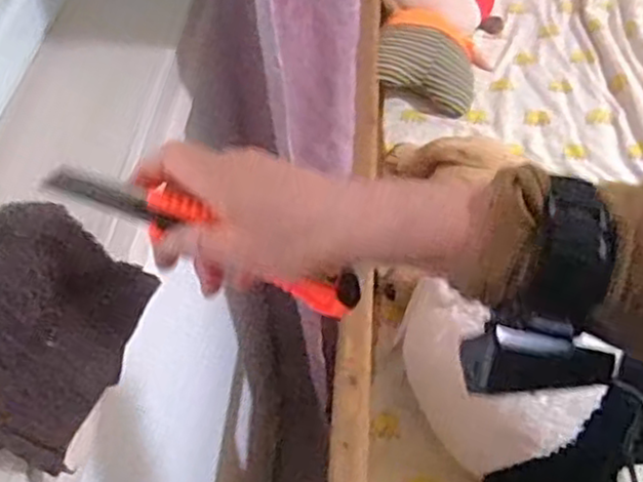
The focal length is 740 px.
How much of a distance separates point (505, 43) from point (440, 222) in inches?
48.96

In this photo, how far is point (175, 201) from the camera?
1.259 feet

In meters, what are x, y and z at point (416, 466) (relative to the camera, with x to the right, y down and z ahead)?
(0.120, 0.281, 0.933)

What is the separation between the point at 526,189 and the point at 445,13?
1203 millimetres

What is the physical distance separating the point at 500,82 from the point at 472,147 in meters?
0.360

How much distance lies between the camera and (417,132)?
4.409 feet

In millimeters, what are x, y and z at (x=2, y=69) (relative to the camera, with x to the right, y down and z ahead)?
(-252, -136, 577)

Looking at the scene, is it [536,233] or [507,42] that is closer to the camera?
[536,233]

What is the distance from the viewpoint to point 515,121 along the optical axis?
1339mm

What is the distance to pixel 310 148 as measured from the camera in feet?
2.434

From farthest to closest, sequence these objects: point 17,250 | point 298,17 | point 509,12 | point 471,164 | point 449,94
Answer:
point 509,12, point 449,94, point 471,164, point 298,17, point 17,250

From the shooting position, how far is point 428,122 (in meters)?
1.347

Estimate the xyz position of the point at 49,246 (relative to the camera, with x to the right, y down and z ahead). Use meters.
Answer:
(-0.154, 0.003, 0.419)

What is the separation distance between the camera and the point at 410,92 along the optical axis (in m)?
1.351

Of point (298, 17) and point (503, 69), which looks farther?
point (503, 69)

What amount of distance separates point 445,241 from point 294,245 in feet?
0.231

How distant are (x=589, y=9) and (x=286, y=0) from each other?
1142mm

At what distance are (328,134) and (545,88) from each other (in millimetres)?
792

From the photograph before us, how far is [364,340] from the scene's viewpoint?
79.4cm

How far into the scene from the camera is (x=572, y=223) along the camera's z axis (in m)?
0.335

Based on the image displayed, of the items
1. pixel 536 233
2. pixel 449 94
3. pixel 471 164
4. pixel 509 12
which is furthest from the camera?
pixel 509 12

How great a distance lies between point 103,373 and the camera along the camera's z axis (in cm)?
40.0

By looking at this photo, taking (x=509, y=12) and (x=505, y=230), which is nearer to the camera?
(x=505, y=230)
